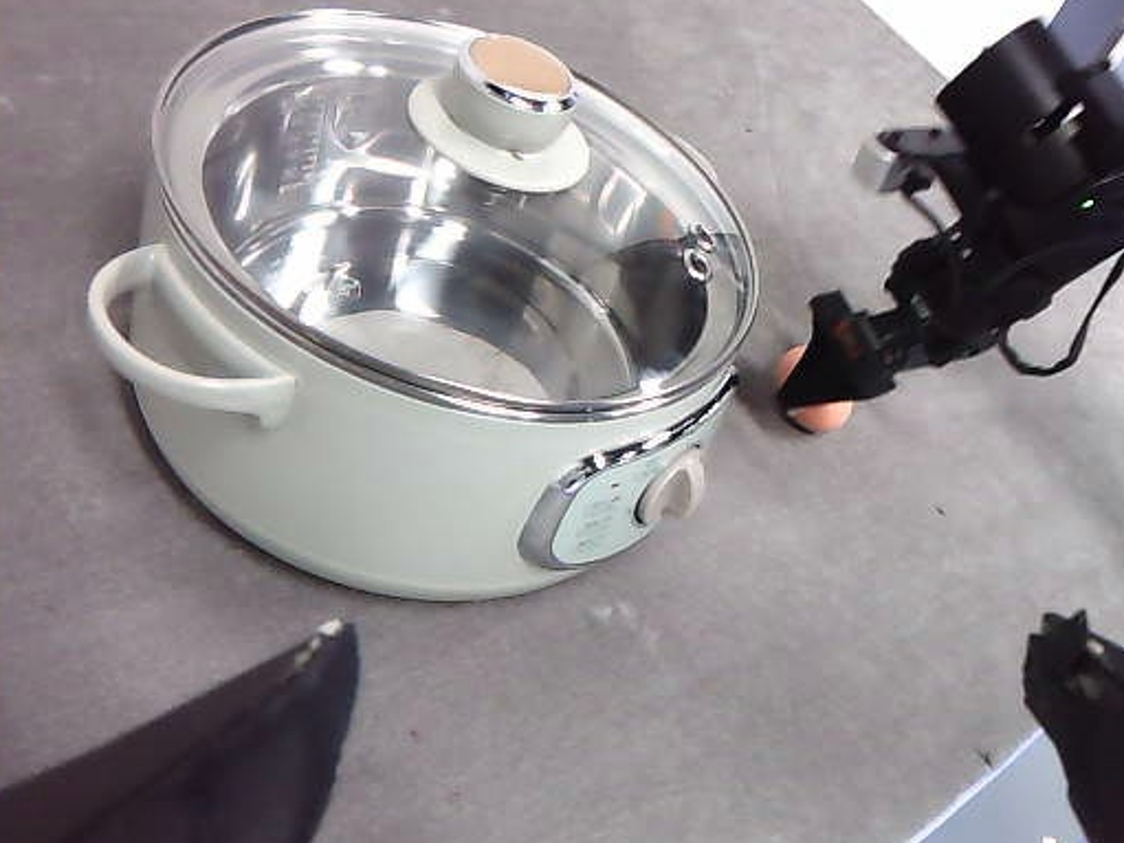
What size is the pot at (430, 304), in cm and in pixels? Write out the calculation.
Actual span: about 22.4 cm
Opposite edges: (145, 217), (725, 411)
Span in the image = sqrt((725 - 145)^2 + (411 - 217)^2) = 612 px
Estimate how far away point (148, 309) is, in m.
0.360
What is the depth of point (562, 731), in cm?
41.8
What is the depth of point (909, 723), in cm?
49.2
